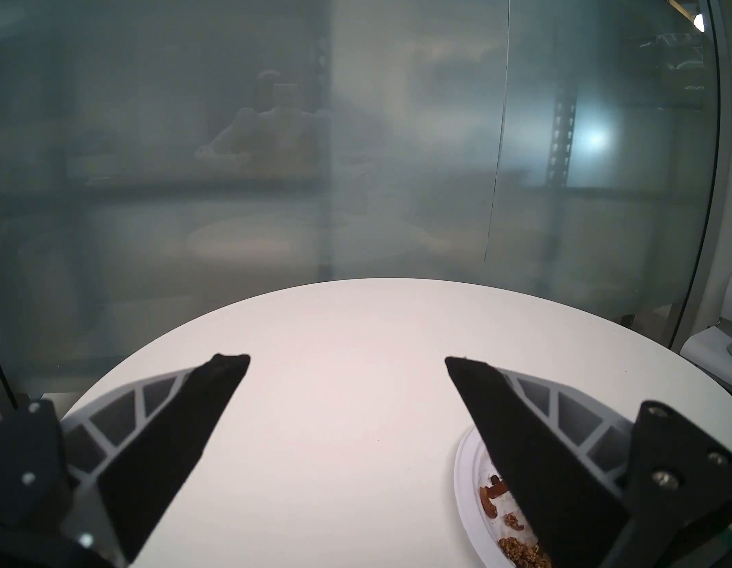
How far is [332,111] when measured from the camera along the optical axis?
0.714 meters

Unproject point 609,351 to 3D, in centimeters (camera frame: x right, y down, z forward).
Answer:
(39.9, 11.1, 51.2)

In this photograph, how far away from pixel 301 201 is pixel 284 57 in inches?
12.23

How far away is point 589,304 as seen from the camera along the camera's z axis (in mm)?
1193

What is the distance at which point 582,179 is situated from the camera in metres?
0.977

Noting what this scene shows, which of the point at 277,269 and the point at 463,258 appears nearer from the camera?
the point at 277,269

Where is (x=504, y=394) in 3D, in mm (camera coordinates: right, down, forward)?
(34, 27, 79)

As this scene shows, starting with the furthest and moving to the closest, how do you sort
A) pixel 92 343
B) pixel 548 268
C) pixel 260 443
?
1. pixel 548 268
2. pixel 92 343
3. pixel 260 443

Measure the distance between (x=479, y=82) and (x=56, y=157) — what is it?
3.283 ft

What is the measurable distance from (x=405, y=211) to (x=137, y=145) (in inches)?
25.13

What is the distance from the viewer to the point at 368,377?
1.435ft

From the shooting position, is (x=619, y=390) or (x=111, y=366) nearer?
(x=619, y=390)

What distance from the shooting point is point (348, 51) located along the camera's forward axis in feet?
2.218

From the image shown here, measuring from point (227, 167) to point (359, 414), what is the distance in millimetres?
594

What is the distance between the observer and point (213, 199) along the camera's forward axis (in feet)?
2.322

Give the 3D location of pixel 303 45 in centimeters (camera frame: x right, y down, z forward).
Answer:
(-12.9, -51.0, 64.6)

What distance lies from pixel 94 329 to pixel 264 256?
0.470m

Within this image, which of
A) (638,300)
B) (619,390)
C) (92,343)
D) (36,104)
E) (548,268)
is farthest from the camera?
(638,300)

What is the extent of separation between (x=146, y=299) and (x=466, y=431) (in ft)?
2.472

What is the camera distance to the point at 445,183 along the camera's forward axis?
2.795ft

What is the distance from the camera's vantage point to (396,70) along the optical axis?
71.8 centimetres

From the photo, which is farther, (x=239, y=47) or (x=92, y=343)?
(x=92, y=343)

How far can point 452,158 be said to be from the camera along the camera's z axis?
2.733ft
